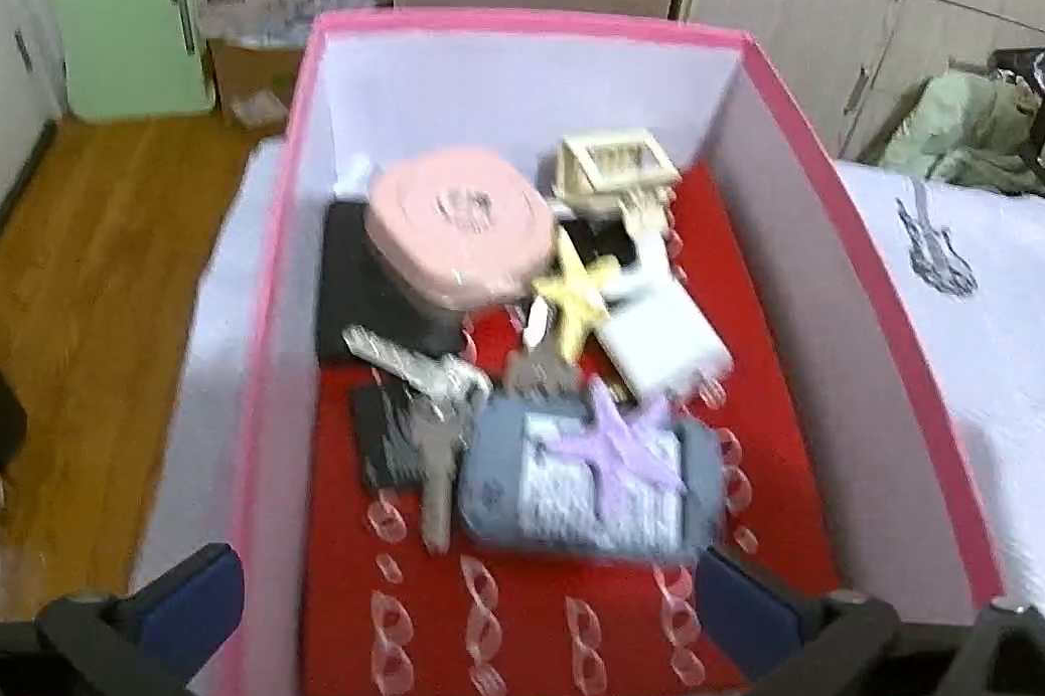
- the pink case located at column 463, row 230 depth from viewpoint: 30.8 cm
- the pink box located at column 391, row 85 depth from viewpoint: 34.1 cm
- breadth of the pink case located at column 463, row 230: 8.0 cm
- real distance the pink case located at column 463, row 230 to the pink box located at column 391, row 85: 9.3 cm
